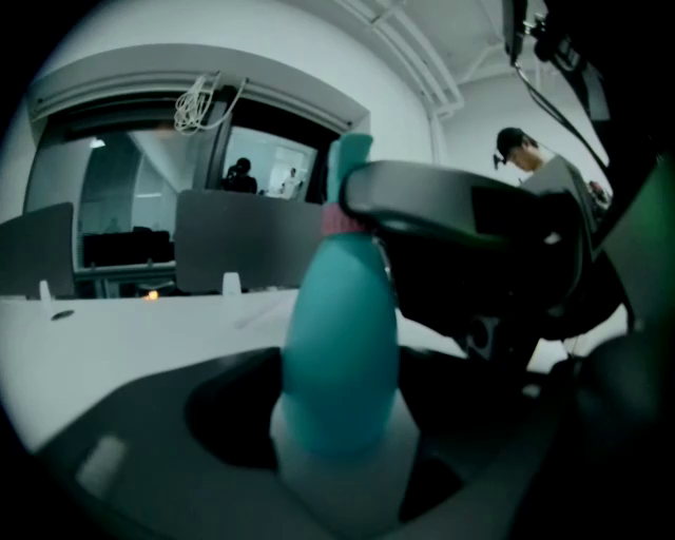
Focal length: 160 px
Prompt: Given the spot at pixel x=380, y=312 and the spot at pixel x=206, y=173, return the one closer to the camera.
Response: The spot at pixel x=380, y=312

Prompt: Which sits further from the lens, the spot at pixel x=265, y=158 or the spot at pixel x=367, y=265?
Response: The spot at pixel x=265, y=158

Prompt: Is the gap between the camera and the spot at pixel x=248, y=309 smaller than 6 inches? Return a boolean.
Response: False

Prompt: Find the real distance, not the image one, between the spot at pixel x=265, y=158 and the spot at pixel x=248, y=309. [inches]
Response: 174.0 inches

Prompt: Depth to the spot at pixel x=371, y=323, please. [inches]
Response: 2.6 inches

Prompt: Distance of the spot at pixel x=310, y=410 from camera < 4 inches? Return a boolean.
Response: True

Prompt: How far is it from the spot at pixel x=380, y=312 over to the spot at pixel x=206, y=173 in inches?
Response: 33.7 inches

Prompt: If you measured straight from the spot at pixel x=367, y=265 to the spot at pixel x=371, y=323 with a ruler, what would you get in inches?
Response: 1.0 inches

